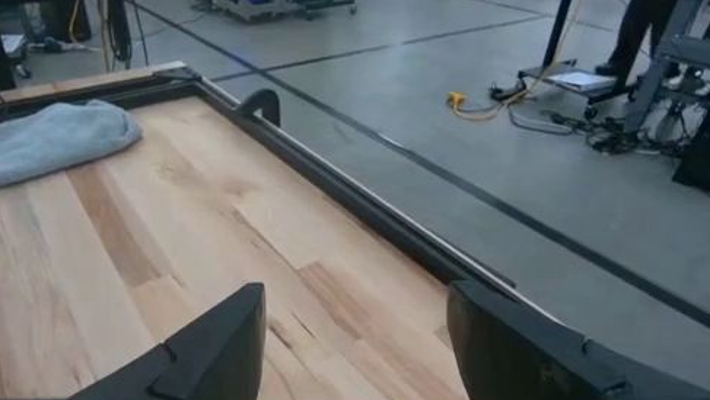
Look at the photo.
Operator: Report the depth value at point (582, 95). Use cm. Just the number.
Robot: 314.3
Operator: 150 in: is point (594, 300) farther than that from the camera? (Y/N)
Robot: N.
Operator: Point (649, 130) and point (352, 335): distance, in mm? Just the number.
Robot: 3091
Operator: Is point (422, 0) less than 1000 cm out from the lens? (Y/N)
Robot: Y.
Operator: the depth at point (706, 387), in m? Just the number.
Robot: 1.430
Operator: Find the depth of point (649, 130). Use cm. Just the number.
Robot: 289.7
